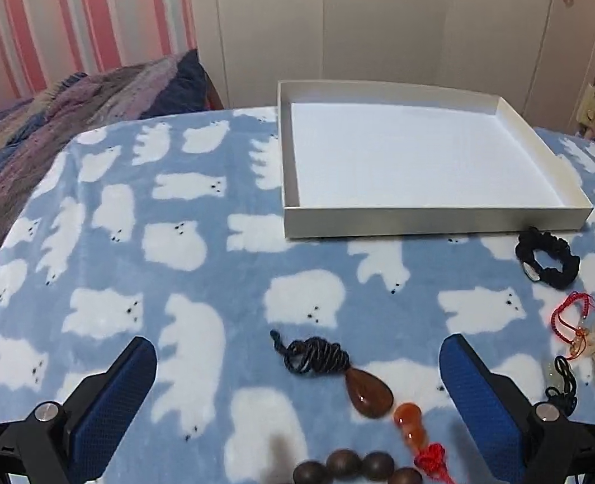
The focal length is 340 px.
- the white tray at 430,211 depth (from camera) (centimetres): 26
- the blanket at 196,312 distance from lens (centimetres): 23
- point 159,456 z distance from camera (centimetres): 17
